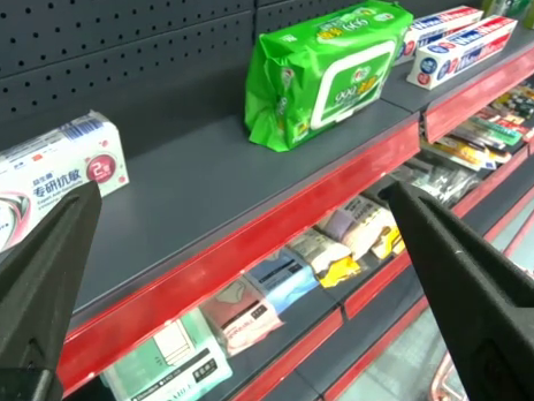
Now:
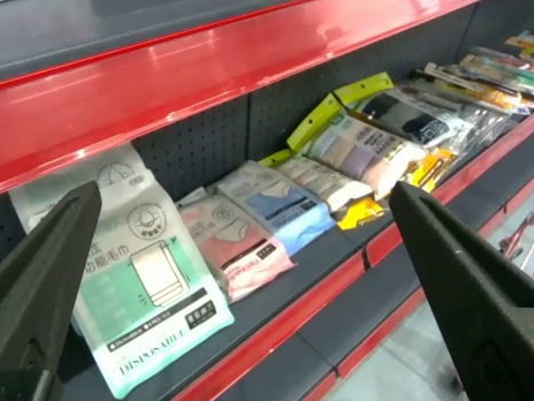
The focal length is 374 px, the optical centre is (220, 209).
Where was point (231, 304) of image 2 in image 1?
[230, 359]
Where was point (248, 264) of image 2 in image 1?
[243, 324]
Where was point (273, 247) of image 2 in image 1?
[264, 308]
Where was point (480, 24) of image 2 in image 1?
hidden
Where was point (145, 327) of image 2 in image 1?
[160, 384]
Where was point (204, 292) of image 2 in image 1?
[207, 351]
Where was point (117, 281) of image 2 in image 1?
[140, 348]
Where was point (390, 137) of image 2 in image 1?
[367, 204]
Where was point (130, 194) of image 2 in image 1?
hidden
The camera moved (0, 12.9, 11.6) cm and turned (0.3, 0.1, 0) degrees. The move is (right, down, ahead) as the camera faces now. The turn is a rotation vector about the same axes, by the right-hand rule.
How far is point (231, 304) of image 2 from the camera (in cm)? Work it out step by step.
Match in image 1: (230, 359)
Lens distortion: small
Without the rotation = (230, 359) rotated by (-0.3, -0.1, 0) degrees = (229, 361)
Parallax in y = 361 − 304 = 57 px
Pixels from centre = 361 − 209 = 152 px
Depth = (focal length × move down − pixels from centre × move ahead) ÷ parallax = (374 × 12.9 − 152 × 11.6) ÷ 57 = (4824.6 − 1763.2) ÷ 57 = 3061.4 ÷ 57 = 53.7 cm
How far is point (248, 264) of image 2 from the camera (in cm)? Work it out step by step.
Match in image 1: (243, 324)
Lens distortion: small
Without the rotation = (243, 324) rotated by (-0.3, -0.1, 0) degrees = (242, 326)
Parallax in y = 326 − 264 = 62 px
Pixels from centre = 326 − 209 = 117 px
Depth = (focal length × move down − pixels from centre × move ahead) ÷ parallax = (374 × 12.9 − 117 × 11.6) ÷ 62 = (4824.6 − 1357.2) ÷ 62 = 3467.4 ÷ 62 = 55.9 cm
